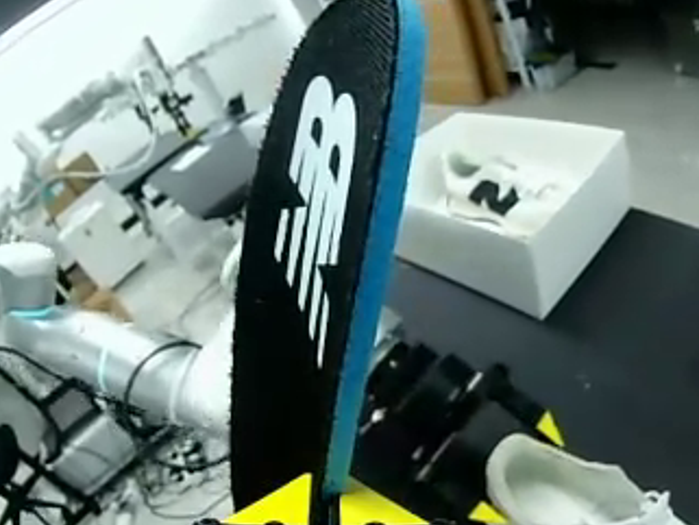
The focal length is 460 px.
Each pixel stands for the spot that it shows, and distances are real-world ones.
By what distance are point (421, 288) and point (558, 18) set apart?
3541 millimetres

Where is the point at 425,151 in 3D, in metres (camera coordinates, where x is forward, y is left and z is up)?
(0.863, -0.146, 0.215)

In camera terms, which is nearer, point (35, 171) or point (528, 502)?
point (528, 502)

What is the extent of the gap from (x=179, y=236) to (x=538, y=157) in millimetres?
3121

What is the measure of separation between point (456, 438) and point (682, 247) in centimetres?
49.4

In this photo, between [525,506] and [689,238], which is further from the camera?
[689,238]

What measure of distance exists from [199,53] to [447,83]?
2163 mm

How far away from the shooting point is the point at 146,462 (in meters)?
1.765

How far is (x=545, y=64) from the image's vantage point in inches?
120.70

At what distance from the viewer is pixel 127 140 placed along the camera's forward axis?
385.9 cm

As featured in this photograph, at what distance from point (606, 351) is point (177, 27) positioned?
471.2 cm

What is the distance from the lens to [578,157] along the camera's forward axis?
0.691 metres

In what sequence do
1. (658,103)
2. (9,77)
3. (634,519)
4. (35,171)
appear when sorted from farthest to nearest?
(9,77)
(658,103)
(35,171)
(634,519)

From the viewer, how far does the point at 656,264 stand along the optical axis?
22.72 inches

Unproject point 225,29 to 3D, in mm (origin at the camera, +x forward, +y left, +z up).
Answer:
(4215, 1233, 2434)

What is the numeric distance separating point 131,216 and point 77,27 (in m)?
2.030

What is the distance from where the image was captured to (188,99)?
60.49 inches

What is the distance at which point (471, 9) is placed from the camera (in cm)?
305.5

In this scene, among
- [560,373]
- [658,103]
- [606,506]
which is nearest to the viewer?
[606,506]

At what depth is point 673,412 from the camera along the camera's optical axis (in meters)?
0.407

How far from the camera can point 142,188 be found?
108.02 inches

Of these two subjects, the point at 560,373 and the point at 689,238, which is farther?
the point at 689,238

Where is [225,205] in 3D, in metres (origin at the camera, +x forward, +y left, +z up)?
(1.559, 0.428, 0.202)
